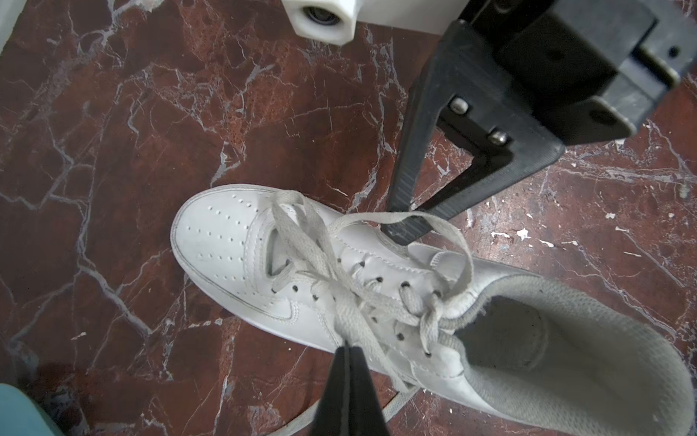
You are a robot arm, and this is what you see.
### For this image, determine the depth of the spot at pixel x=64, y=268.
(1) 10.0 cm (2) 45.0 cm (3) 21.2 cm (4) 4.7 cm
3

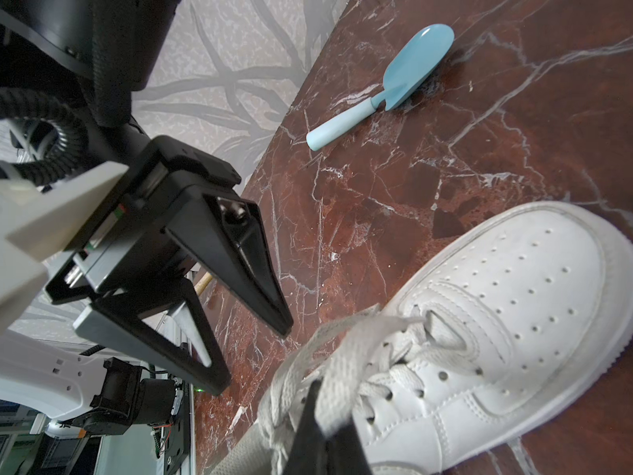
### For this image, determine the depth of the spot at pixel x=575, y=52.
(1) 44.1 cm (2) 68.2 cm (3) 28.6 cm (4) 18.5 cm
4

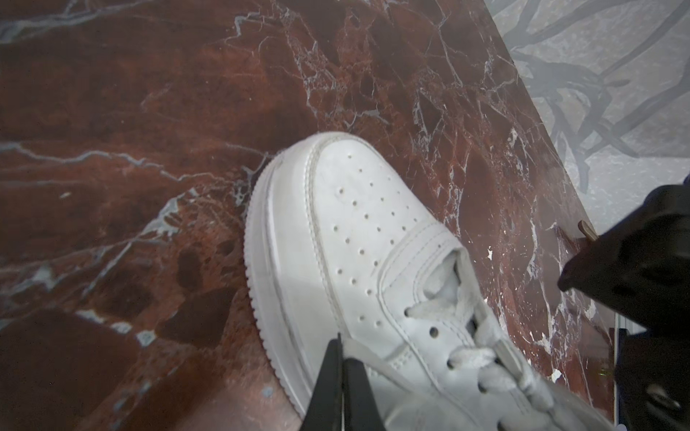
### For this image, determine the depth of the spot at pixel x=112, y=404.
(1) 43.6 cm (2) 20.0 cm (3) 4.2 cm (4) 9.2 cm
4

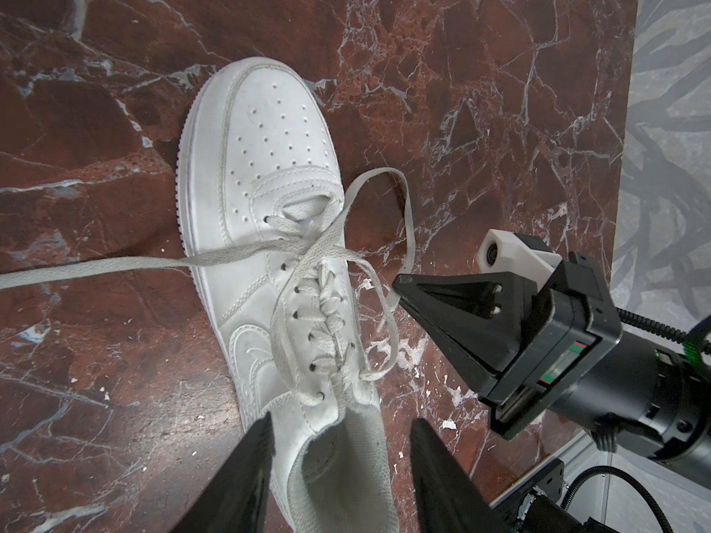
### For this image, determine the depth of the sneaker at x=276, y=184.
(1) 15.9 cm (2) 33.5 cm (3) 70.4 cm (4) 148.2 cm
1

